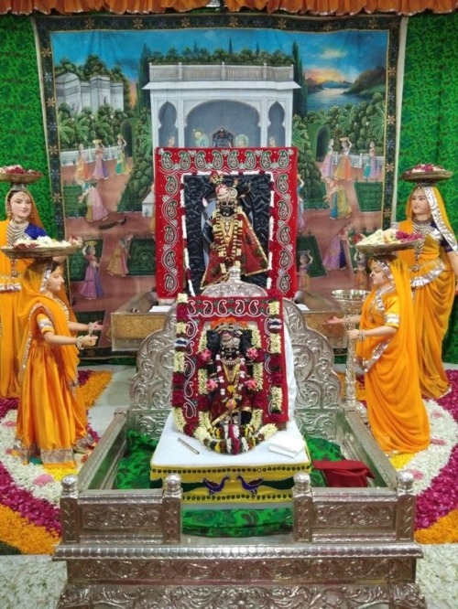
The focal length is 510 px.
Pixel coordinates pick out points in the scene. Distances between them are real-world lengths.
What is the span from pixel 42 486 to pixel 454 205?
17.8 ft

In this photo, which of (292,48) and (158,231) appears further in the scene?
(292,48)

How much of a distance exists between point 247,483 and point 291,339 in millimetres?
977

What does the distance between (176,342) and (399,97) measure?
4731mm

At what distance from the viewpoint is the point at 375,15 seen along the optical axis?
5816 millimetres

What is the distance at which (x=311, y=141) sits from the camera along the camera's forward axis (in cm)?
618

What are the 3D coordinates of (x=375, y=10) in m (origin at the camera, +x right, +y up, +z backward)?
(1.61, 3.25, -5.62)

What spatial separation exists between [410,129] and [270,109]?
67.3 inches

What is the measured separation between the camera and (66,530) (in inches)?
86.0

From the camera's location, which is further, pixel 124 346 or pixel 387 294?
pixel 124 346

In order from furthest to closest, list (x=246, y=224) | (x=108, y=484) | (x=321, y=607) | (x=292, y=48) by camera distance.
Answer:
(x=292, y=48), (x=246, y=224), (x=108, y=484), (x=321, y=607)

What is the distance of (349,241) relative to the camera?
6.41 meters

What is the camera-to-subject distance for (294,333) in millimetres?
3221

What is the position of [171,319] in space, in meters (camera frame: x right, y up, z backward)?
(-0.37, -0.10, -3.26)

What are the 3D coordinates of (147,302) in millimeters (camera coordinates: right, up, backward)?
(-927, 26, -5820)

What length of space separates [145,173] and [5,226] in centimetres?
179

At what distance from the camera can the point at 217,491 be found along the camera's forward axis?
2578 millimetres

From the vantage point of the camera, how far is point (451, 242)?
5289 mm

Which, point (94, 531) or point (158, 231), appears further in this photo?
point (158, 231)

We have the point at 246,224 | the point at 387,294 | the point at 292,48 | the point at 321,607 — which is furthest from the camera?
the point at 292,48

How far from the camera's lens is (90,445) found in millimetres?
4121

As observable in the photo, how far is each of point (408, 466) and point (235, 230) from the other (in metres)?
2.43

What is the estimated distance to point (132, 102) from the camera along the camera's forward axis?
238 inches
